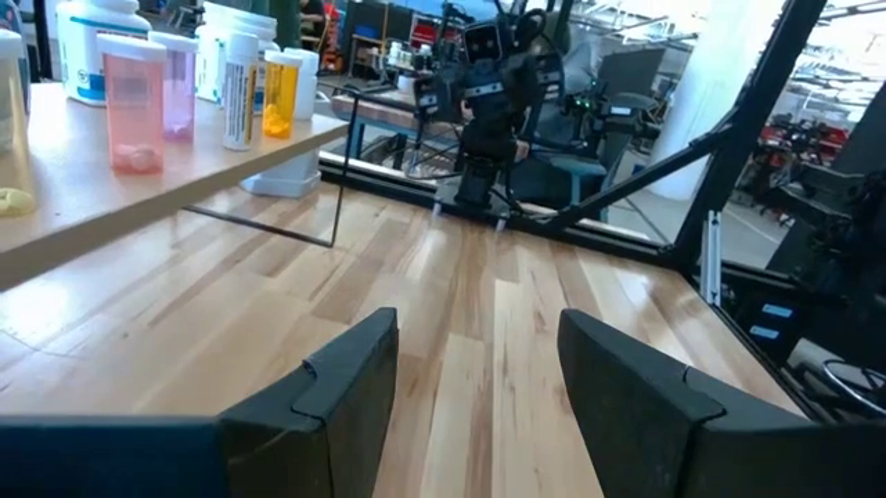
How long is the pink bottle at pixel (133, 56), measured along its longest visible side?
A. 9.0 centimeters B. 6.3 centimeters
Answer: B
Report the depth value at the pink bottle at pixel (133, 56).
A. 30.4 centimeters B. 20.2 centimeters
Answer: B
